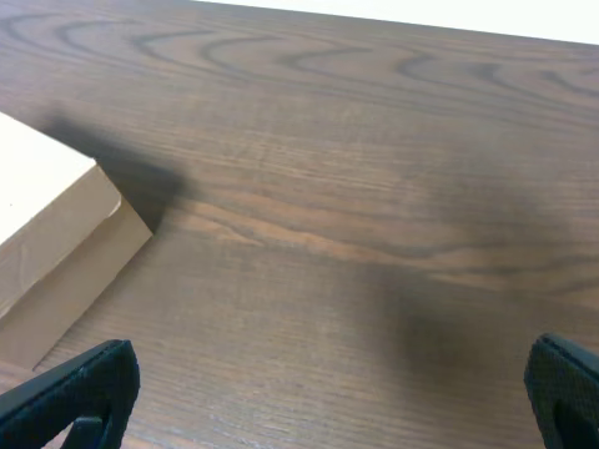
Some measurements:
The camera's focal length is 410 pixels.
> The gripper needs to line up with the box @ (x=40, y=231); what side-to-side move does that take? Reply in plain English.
The side-to-side move that centers the gripper on the box is 7.1 inches left.
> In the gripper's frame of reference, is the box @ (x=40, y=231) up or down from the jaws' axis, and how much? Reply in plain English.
The up/down offset of the box @ (x=40, y=231) from the tool axis, in the gripper's frame, is 1.5 inches down.
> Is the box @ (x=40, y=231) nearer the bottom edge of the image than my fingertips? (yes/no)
No.
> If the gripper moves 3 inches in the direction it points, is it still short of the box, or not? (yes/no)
yes
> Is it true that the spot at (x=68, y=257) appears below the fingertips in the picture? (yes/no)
No.
